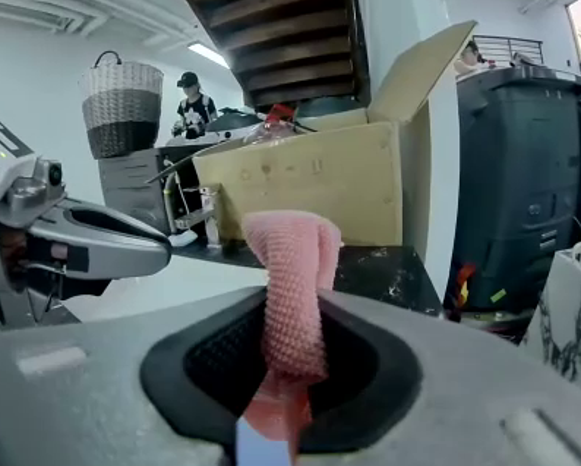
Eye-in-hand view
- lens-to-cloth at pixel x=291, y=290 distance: 3.5 inches.
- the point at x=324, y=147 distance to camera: 16.9 inches.
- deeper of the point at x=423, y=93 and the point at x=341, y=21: The point at x=341, y=21.
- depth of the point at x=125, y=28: 60.0 inches.
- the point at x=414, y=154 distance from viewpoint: 27.2 inches.
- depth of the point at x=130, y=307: 15.2 inches.
